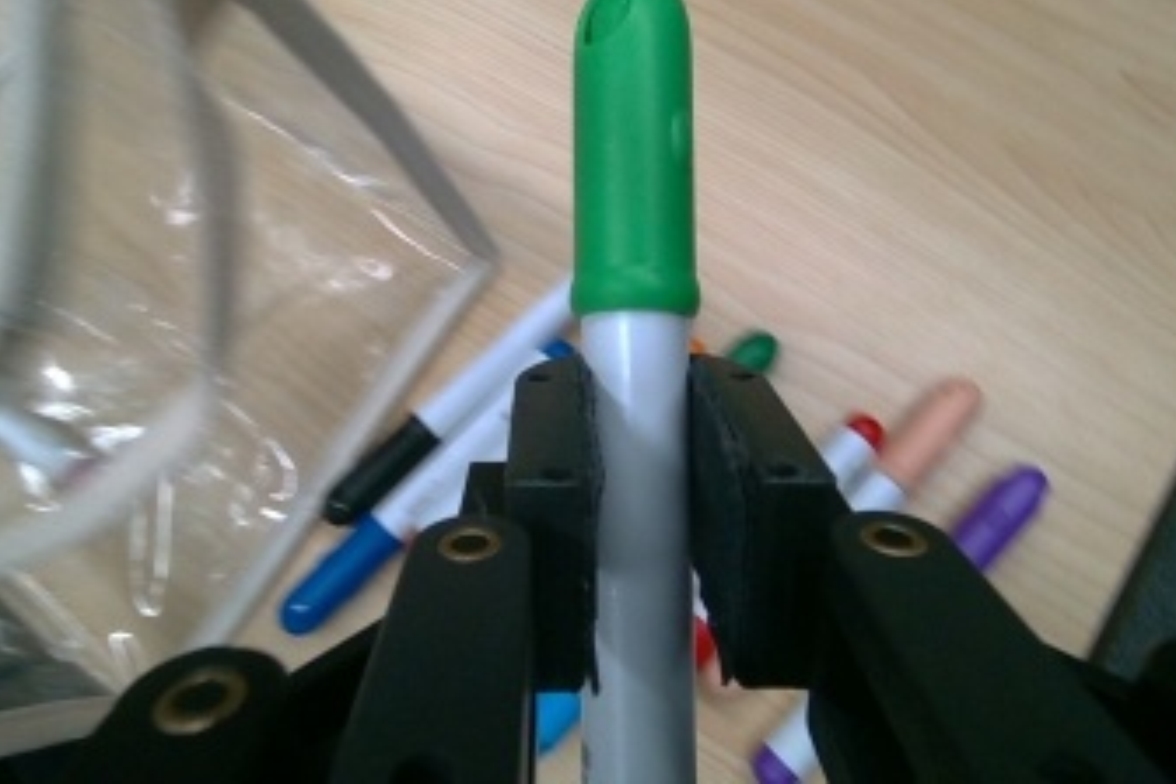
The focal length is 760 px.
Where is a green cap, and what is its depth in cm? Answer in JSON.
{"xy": [635, 92], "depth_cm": 10.7}
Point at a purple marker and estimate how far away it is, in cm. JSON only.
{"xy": [999, 512], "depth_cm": 24.9}
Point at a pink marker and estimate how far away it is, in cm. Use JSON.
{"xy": [43, 442], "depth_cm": 28.6}
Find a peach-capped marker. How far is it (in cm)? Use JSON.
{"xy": [932, 425], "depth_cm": 26.5}
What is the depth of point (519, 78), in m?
0.319
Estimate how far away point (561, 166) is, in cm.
30.7
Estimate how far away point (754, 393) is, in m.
0.095
